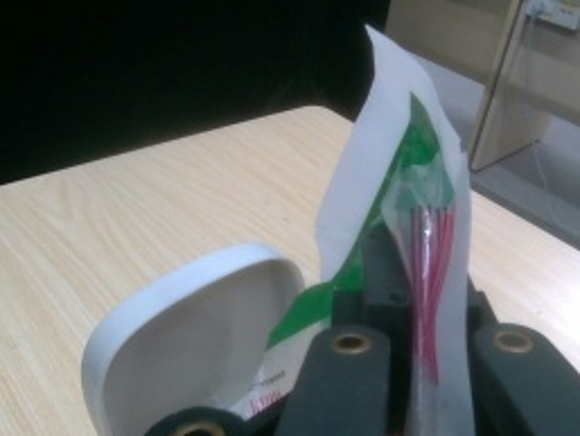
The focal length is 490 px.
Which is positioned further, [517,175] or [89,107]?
[517,175]

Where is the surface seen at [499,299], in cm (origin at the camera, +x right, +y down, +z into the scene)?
(17.6, 6.8, 39.2)

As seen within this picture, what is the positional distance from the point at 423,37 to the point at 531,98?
1.513 feet

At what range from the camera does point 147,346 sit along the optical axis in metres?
0.137

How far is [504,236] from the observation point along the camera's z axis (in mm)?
463

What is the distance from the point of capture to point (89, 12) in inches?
35.56

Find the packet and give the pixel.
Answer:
[409,215]

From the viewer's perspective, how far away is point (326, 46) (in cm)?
131.0

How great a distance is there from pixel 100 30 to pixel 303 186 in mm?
625

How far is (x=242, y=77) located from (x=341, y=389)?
119.8 cm

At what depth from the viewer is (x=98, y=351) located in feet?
0.436

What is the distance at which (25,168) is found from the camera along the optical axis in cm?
95.4

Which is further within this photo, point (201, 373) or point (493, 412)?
point (201, 373)

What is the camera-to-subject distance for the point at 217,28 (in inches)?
42.93

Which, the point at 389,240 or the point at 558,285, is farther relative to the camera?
the point at 558,285

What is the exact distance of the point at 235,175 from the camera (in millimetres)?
516

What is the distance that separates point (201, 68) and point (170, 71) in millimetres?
78

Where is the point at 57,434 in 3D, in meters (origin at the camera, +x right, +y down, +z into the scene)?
(-0.129, 0.122, 0.292)
